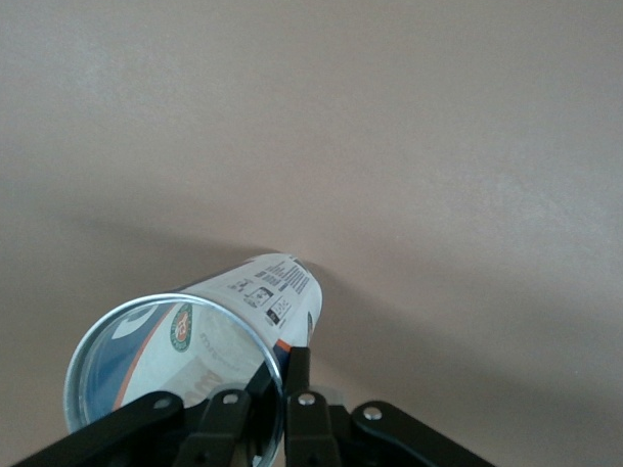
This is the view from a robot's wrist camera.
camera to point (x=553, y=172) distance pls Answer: Estimated at 13.2 in.
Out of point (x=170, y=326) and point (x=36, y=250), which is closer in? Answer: It's point (x=170, y=326).
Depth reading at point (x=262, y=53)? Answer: The depth is 13.2 in.
